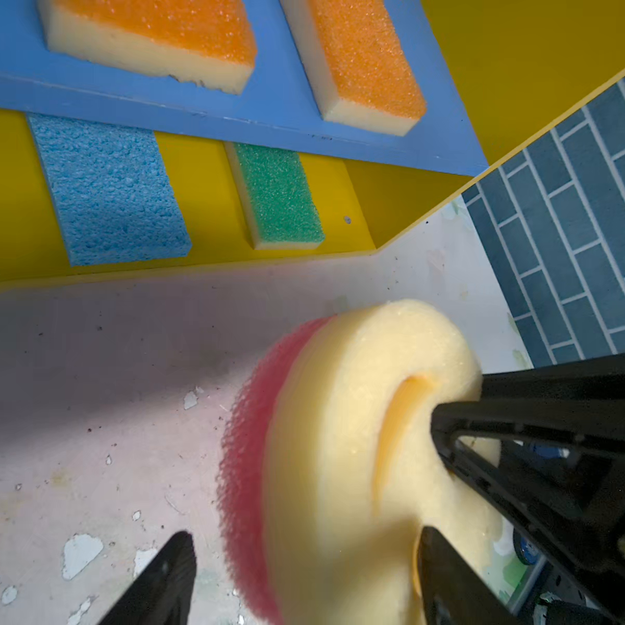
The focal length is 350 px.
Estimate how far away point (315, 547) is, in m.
0.079
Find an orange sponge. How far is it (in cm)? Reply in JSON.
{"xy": [192, 42], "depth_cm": 12.7}
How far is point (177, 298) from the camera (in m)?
0.268
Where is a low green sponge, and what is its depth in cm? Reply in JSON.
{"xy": [272, 185], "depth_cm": 31.1}
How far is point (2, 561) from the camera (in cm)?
17.9
